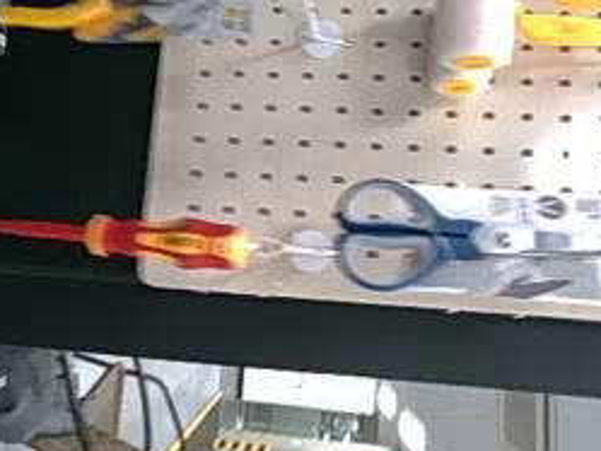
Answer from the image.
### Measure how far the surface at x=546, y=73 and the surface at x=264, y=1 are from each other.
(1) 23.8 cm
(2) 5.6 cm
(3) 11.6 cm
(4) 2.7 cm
1

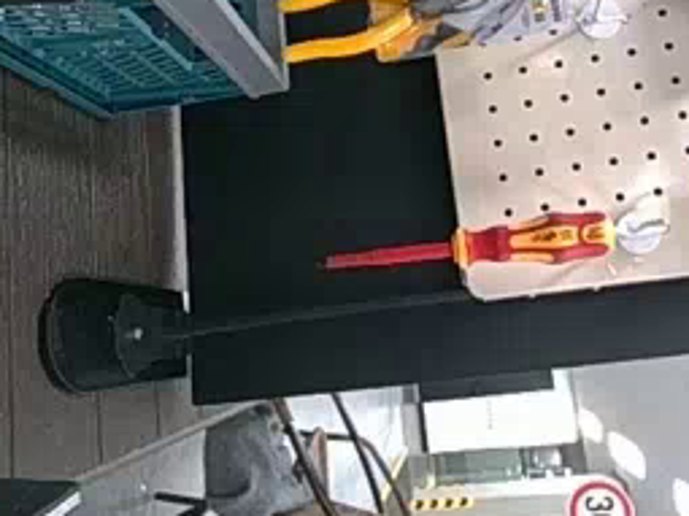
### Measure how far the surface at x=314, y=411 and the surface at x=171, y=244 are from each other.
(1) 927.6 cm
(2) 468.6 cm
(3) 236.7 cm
3

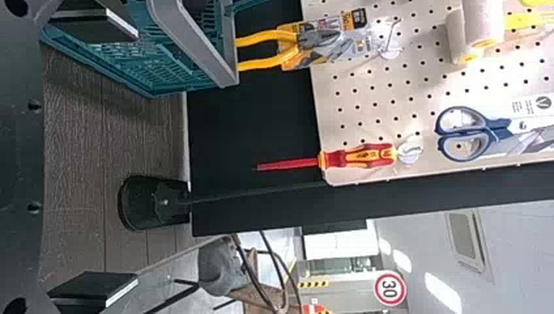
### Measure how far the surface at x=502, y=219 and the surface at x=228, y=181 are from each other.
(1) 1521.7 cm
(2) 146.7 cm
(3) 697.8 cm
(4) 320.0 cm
4

